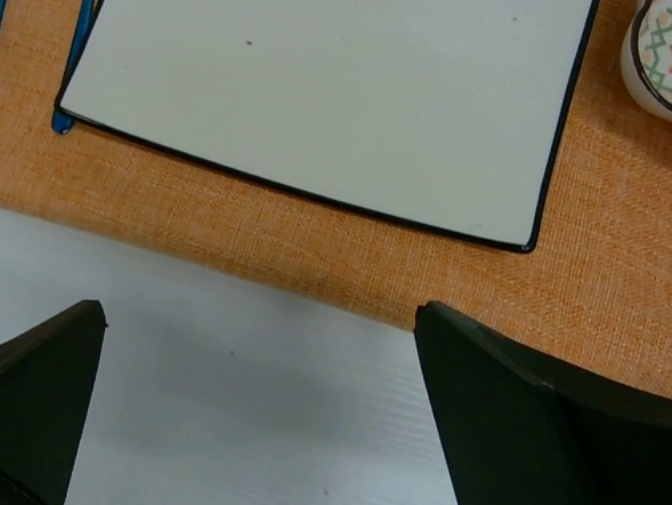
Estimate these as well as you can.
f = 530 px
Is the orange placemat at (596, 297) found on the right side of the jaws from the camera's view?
yes
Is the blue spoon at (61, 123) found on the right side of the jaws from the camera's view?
no
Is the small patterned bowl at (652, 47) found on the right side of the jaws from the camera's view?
yes
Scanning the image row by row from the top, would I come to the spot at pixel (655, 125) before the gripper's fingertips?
yes
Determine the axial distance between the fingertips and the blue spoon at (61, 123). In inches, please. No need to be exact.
5 in
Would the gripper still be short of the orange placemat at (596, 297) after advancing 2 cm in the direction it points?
yes
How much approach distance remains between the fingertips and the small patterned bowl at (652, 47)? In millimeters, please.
131 mm
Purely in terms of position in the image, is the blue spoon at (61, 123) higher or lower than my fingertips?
higher
